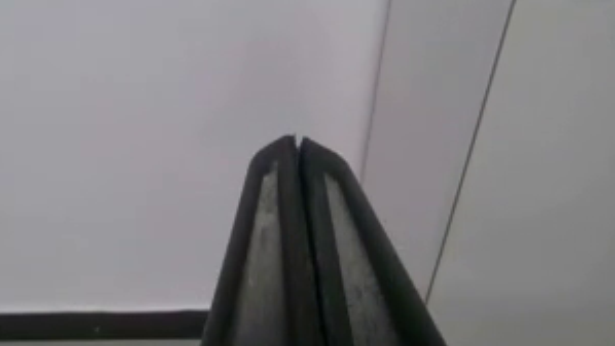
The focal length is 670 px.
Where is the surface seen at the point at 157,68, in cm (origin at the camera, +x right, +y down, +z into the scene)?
(-15.2, -10.4, 67.2)

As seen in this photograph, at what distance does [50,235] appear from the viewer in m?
0.789

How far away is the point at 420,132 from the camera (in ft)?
1.869

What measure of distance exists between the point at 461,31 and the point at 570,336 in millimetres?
337

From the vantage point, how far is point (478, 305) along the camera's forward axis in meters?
0.592

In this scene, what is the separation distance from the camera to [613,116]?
0.469 metres

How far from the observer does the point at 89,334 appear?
0.898 meters

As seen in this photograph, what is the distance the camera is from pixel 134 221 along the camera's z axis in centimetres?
79.1

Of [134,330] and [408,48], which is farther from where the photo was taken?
[134,330]

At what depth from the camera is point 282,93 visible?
0.708 meters

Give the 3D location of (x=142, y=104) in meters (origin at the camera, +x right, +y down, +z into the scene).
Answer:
(-0.172, -0.072, 0.693)

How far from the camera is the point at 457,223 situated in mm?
512

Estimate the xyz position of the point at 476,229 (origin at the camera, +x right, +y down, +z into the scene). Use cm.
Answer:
(12.6, 4.3, 52.2)

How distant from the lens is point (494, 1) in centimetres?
41.1

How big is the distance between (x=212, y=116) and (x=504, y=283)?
334 millimetres

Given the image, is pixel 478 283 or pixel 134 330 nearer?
pixel 478 283

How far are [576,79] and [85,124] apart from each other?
0.479m

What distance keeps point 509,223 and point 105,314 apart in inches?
22.48

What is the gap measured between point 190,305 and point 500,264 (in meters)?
0.478

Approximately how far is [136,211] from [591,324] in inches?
19.33
